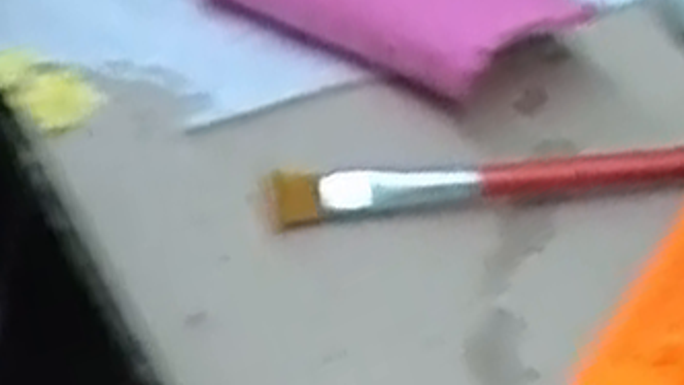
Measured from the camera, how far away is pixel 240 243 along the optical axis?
1.256 feet

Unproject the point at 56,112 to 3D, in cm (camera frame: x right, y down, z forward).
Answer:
(-7.2, -2.0, 42.0)

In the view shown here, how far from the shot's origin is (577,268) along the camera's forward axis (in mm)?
368

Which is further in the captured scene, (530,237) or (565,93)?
(565,93)

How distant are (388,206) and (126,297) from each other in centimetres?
6.4

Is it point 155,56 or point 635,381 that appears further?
point 155,56

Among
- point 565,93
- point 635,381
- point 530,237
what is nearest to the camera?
point 635,381

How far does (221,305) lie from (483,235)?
6.2cm

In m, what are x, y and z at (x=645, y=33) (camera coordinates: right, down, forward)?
(0.077, -0.040, 0.420)

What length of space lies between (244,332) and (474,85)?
90 mm

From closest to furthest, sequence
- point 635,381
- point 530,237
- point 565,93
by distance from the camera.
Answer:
point 635,381 → point 530,237 → point 565,93

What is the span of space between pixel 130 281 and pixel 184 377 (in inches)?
1.10

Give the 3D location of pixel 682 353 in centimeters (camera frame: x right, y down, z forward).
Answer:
(6.9, 3.3, 33.4)

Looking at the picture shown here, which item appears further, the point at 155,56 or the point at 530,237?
the point at 155,56

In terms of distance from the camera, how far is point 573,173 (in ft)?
1.26

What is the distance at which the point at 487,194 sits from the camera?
0.38 m

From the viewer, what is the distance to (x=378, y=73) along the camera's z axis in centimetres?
42.0

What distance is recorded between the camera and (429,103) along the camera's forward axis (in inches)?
16.27

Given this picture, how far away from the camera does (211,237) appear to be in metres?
0.39

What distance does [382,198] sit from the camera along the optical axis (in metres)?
0.39

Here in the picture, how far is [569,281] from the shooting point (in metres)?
0.37

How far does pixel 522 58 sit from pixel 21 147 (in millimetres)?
129

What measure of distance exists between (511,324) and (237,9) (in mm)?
120
